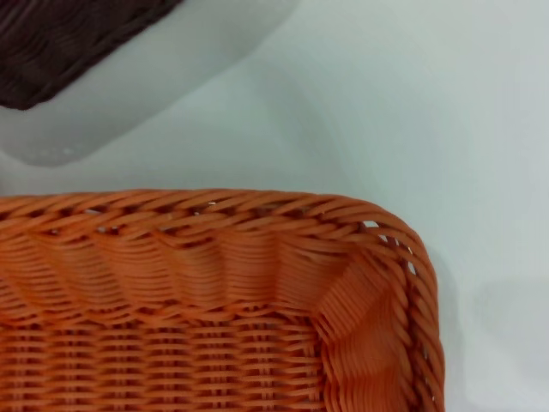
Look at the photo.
Estimate depth: point (208, 38).
[A] 0.155 m
[B] 0.301 m
[C] 0.584 m
[B] 0.301 m
distance from point (208, 38) to point (316, 355)?
[A] 0.086 m
[B] 0.187 m
[C] 0.040 m
[B] 0.187 m
Tell me the distance from the viewpoint to point (9, 331).
[A] 0.266 m
[B] 0.405 m
[C] 0.175 m
[A] 0.266 m
Could you tell me how far apart point (461, 336) and point (232, 87) really are?
[A] 0.121 m
[B] 0.187 m
[B] 0.187 m
Tell me the distance from the camera to point (461, 336).
[A] 0.589 m
[B] 0.284 m
[B] 0.284 m
Camera-to-point (232, 87) range?
[A] 0.297 m
[B] 0.188 m
[A] 0.297 m
